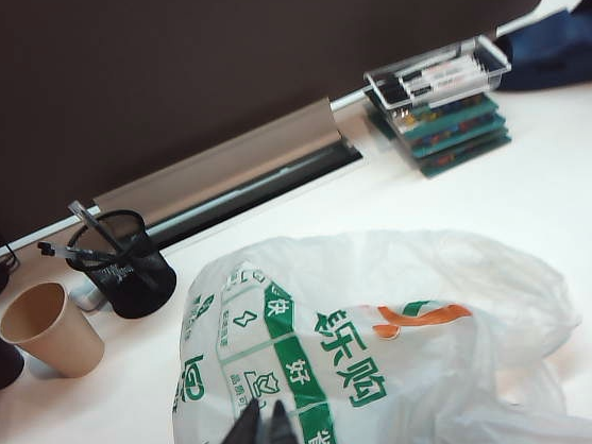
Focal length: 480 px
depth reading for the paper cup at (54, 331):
48.5 cm
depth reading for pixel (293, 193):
67.7 cm
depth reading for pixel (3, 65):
57.1 cm
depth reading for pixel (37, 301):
52.9 cm
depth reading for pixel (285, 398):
32.8 cm
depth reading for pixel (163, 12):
59.7 cm
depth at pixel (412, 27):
73.6 cm
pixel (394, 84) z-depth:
67.3 cm
